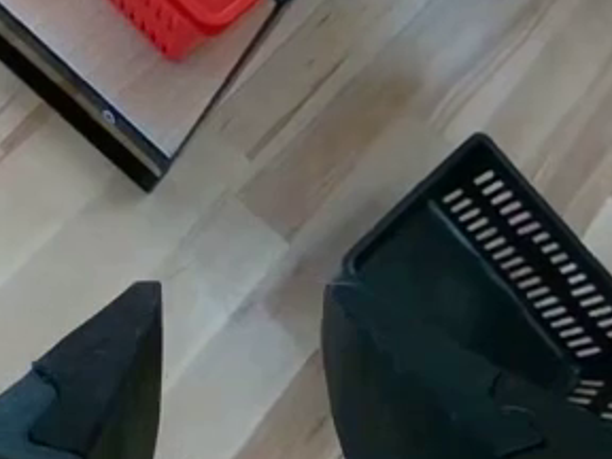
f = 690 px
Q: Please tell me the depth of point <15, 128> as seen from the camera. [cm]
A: The camera is 33.1 centimeters from point <15, 128>.
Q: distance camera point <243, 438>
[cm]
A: It's roughly 33.9 centimeters from the lens.
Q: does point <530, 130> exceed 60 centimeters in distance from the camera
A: nope
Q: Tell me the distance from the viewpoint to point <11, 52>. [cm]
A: Approximately 34.0 centimeters.
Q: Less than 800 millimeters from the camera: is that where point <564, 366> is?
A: yep
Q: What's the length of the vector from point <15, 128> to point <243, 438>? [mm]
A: 192 millimeters
